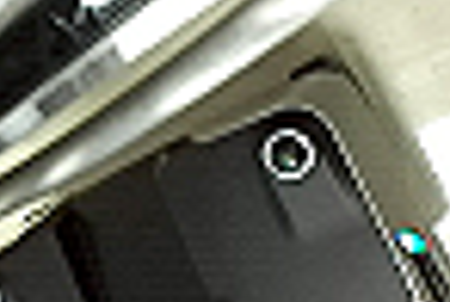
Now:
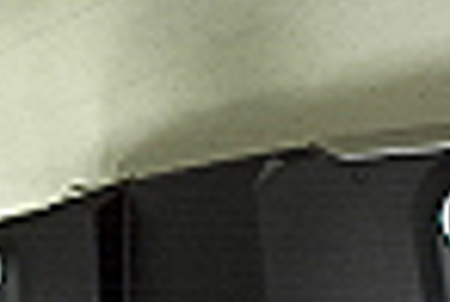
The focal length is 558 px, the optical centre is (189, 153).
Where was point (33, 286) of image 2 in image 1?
[28, 299]
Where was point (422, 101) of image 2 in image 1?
[258, 73]
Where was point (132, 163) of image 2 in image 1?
[67, 185]
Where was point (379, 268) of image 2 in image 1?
[243, 203]
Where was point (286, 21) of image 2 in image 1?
hidden
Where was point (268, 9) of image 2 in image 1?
hidden
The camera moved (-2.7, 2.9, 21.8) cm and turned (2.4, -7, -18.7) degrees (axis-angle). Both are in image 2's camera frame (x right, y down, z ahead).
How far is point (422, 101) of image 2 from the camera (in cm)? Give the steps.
In image 1: (258, 73)
Lens distortion: small
Without the rotation = (258, 73) rotated by (-2.4, 7, 18.7) degrees = (346, 133)
Shift in x = 346 - 422 = -76 px
Pixels from centre = 346 - 189 = 157 px
Depth = (focal length * move right - pixels from centre * move ahead) / shift = (558 * (-2.7) - 157 * 21.8) / (-76) = (-1506.6 - 3422.6) / (-76) = -4929.2 / (-76) = 64.9 cm
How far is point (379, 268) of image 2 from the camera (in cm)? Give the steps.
In image 1: (243, 203)
Lens distortion: small
Without the rotation = (243, 203) rotated by (-2.4, 7, 18.7) degrees = (289, 254)
Shift in x = 289 - 379 = -90 px
Pixels from centre = 289 - 189 = 100 px
Depth = (focal length * move right - pixels from centre * move ahead) / shift = (558 * (-2.7) - 100 * 21.8) / (-90) = (-1506.6 - 2180) / (-90) = -3686.6 / (-90) = 41.0 cm
